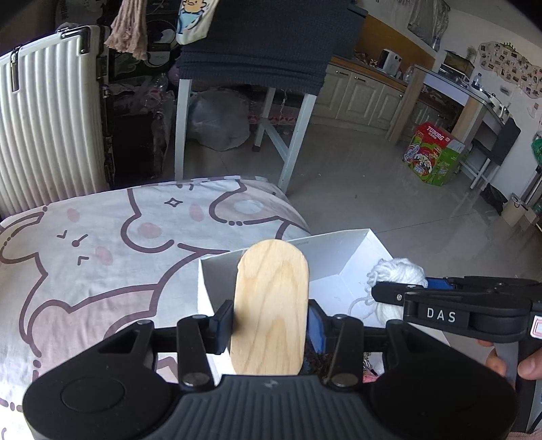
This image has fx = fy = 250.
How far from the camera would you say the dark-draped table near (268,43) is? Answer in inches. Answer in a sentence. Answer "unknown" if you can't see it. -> The depth is 17.5 in.
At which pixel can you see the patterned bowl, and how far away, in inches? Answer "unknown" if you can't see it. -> unknown
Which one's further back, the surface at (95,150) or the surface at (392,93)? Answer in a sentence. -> The surface at (392,93) is farther.
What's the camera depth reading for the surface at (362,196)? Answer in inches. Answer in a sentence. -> That's 40.3 in.
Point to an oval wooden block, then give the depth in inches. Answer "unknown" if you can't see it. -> (271,305), 5.4 in
